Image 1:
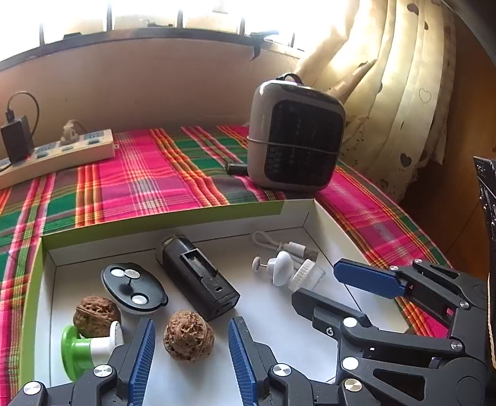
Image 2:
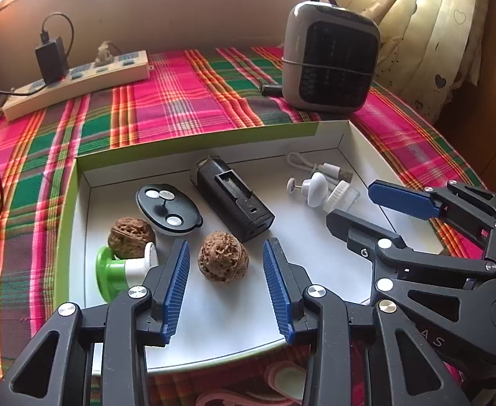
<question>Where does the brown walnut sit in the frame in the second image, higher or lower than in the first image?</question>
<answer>higher</answer>
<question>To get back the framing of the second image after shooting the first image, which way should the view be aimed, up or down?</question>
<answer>down</answer>
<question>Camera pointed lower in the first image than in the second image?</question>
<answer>no</answer>
